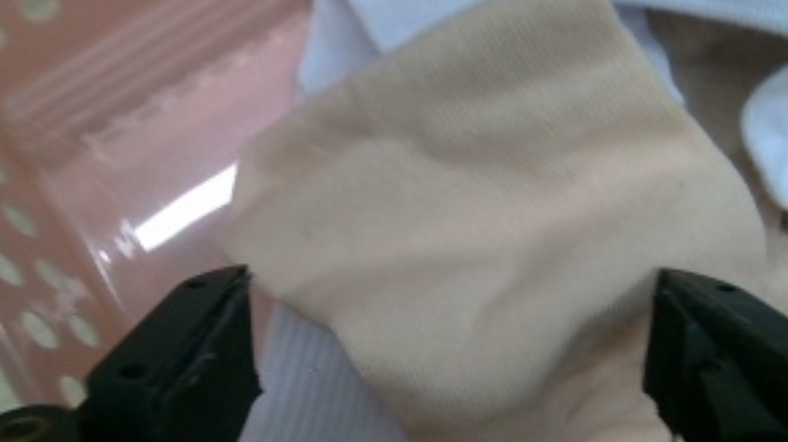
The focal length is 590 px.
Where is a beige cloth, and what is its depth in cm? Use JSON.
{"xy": [473, 200], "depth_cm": 11.1}
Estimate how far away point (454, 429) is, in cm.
9.6
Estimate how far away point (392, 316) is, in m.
0.094
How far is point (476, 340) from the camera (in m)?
0.094
